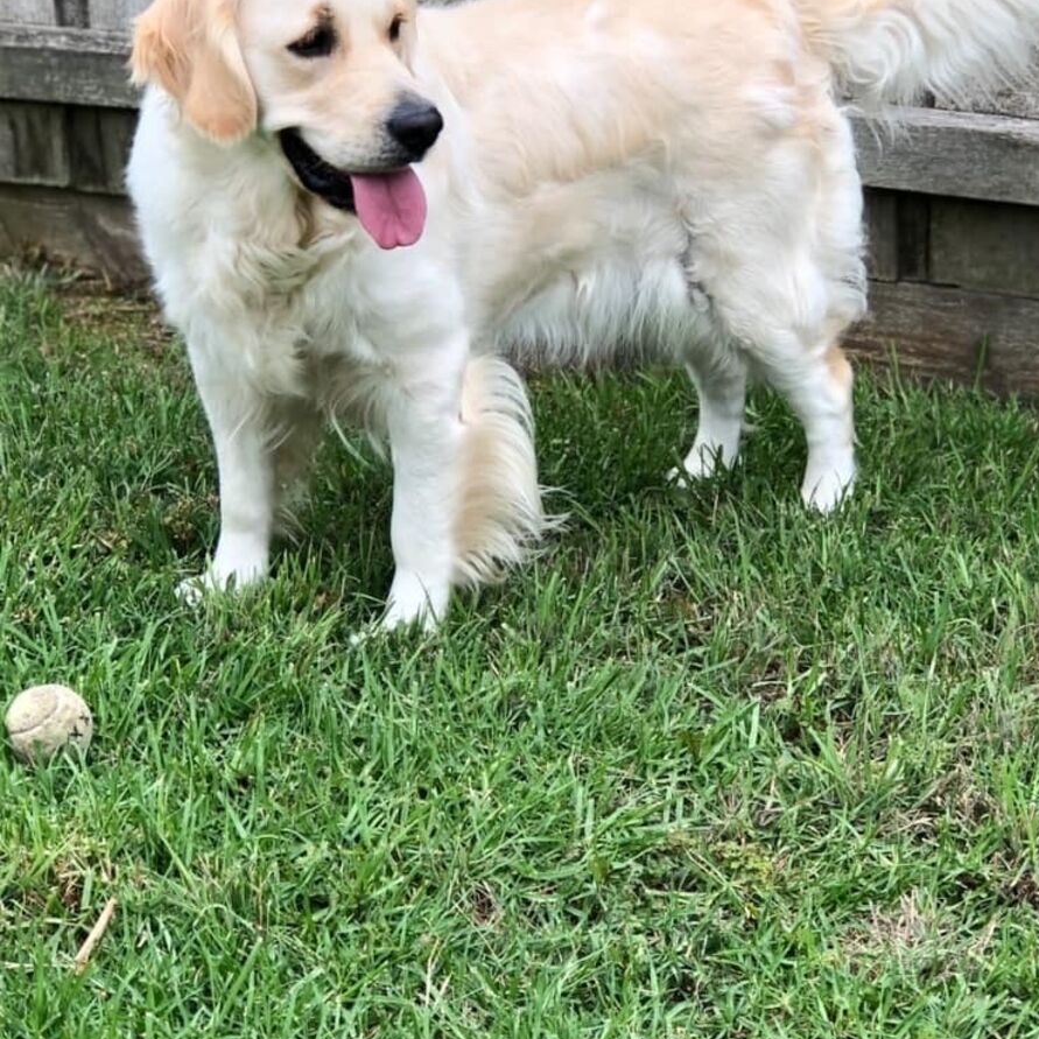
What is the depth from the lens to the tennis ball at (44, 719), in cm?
325.2
